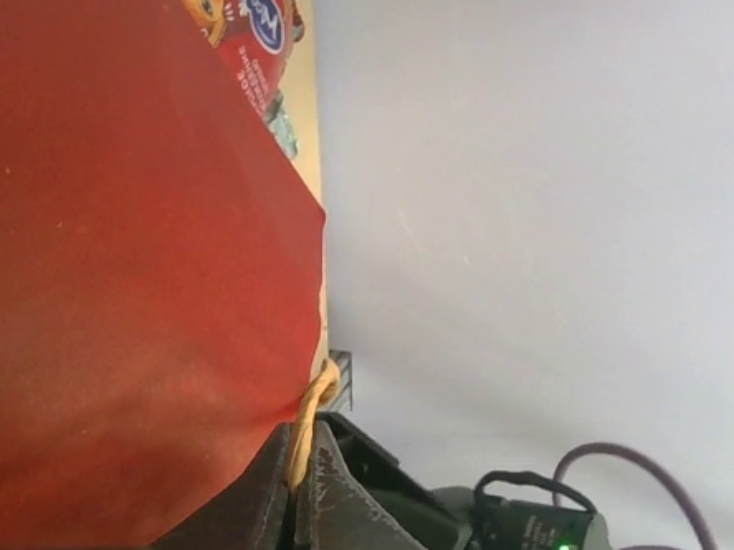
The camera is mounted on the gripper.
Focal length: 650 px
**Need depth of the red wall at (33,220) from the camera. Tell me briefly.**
Roughly 13.6 cm.

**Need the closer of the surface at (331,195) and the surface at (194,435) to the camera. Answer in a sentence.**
Pretty sure it's the surface at (194,435).

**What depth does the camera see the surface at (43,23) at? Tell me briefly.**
Close to 15.2 cm.

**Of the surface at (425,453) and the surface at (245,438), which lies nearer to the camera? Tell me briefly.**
The surface at (245,438).

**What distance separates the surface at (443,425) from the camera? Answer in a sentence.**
It's roughly 90.7 cm from the lens.

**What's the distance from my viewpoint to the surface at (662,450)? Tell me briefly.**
Maybe 79.8 cm.

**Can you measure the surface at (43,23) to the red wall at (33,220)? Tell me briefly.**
approx 5.1 cm

